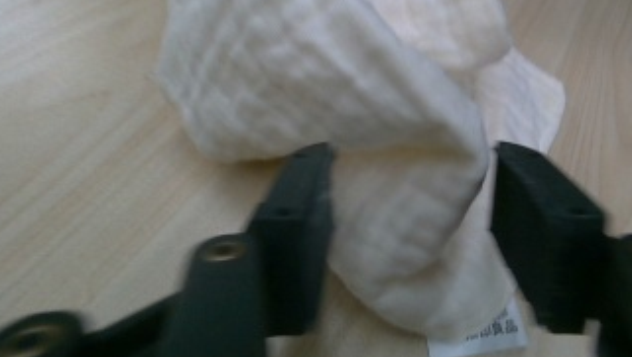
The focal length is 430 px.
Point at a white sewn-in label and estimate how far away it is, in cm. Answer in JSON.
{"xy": [477, 338], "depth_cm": 11.5}
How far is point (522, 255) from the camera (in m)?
0.077
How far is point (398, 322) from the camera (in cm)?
10.6
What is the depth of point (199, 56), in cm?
11.0
